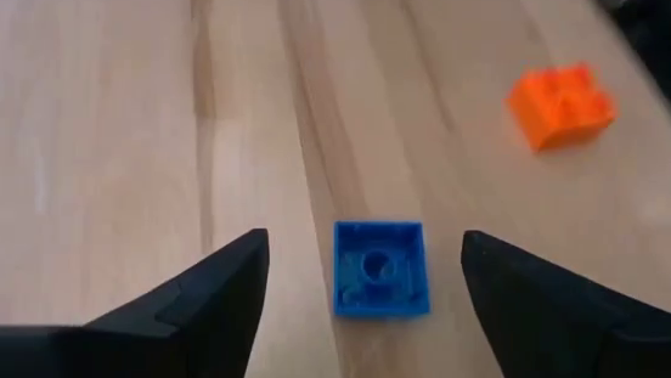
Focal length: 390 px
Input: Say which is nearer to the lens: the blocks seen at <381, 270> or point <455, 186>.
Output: blocks seen at <381, 270>
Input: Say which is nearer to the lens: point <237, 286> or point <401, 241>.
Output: point <237, 286>
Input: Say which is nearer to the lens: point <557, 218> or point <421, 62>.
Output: point <557, 218>
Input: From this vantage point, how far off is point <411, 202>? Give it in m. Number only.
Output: 0.176
